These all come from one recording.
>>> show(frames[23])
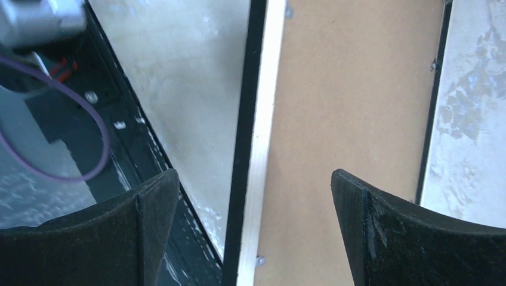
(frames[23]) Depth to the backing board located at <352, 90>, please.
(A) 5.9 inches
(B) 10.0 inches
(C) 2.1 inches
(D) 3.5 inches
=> B
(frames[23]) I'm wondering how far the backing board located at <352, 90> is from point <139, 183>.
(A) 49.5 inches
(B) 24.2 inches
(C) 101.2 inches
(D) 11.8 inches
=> D
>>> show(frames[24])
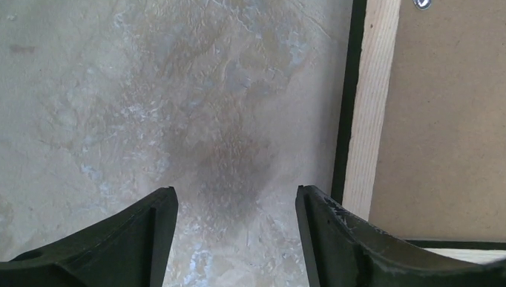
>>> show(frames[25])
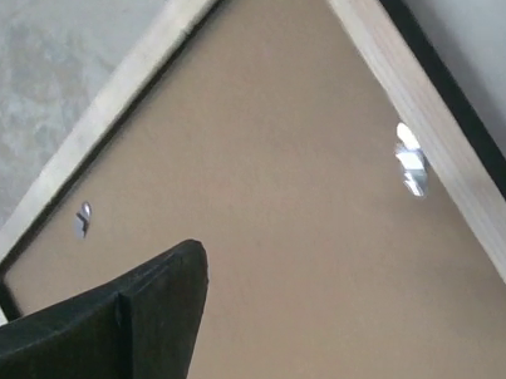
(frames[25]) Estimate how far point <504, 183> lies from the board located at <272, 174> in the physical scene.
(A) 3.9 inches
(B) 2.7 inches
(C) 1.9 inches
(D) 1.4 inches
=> A
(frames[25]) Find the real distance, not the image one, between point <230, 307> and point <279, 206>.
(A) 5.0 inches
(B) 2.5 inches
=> B
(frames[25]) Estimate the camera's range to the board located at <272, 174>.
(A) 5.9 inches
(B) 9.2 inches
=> B
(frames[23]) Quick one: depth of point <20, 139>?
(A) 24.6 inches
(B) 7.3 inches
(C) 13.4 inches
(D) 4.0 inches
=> C
